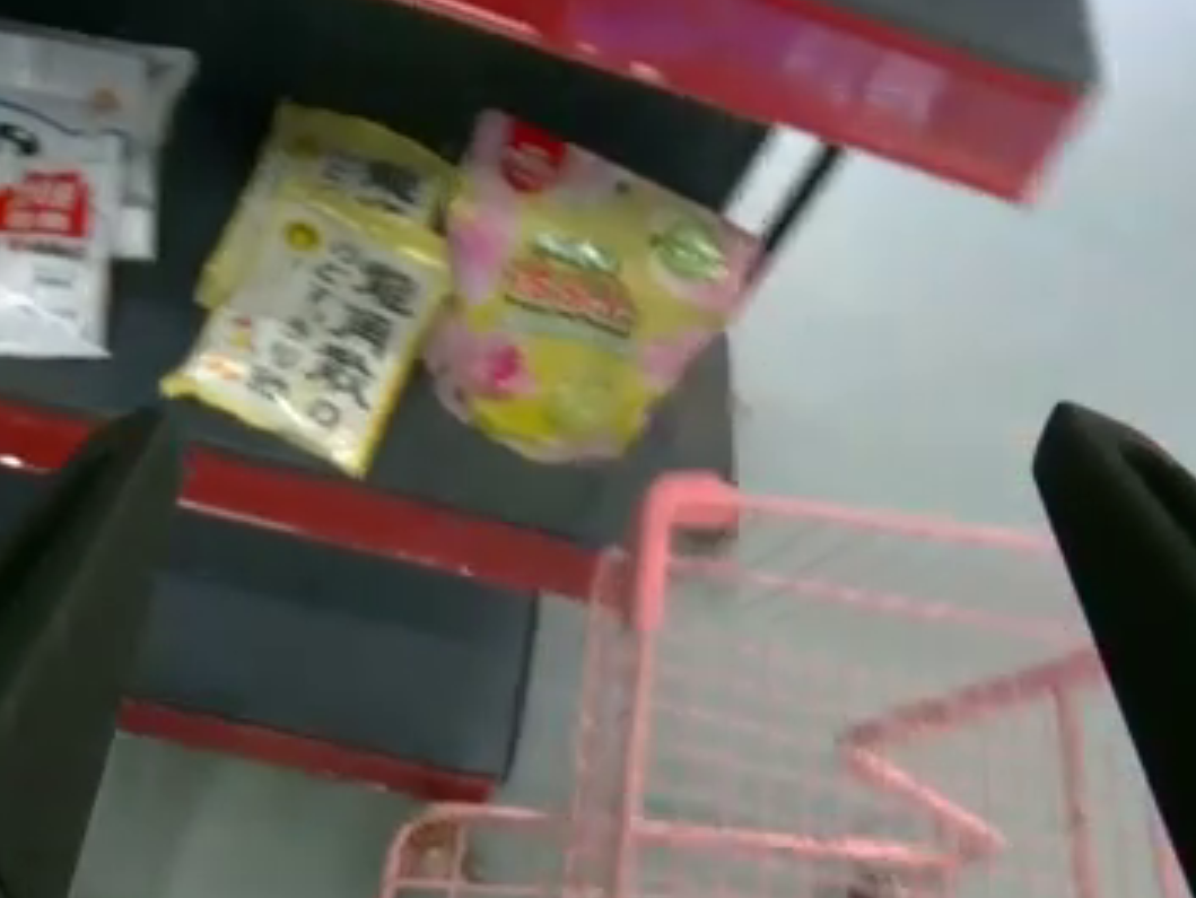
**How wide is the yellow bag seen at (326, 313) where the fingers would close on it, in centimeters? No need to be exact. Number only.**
12

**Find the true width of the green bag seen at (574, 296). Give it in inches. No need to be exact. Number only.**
6

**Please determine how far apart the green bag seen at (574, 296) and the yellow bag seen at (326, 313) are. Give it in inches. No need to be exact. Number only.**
7

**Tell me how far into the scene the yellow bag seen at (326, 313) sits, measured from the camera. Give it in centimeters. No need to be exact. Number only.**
72

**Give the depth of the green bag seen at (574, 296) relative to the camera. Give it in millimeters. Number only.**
643

